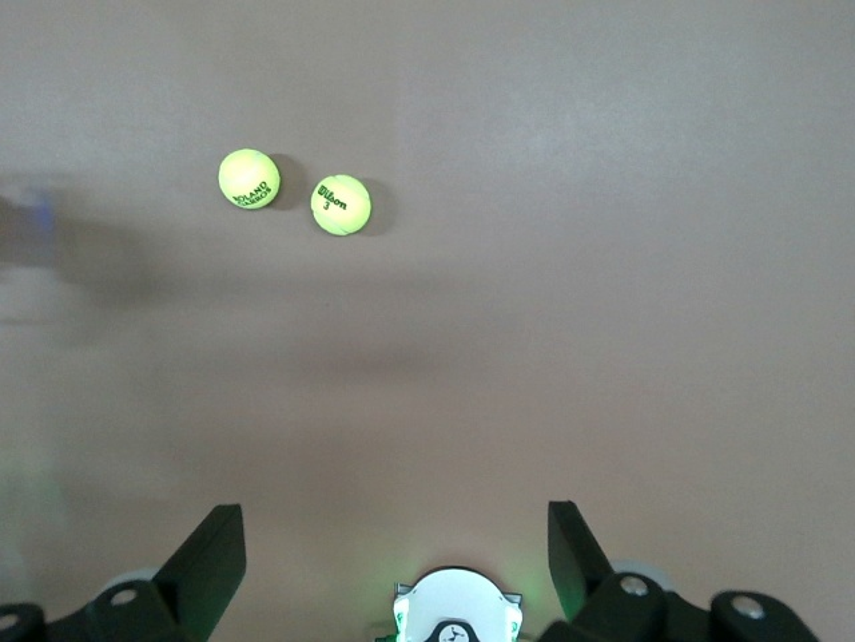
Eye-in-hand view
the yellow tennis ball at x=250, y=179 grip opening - 0.067 m
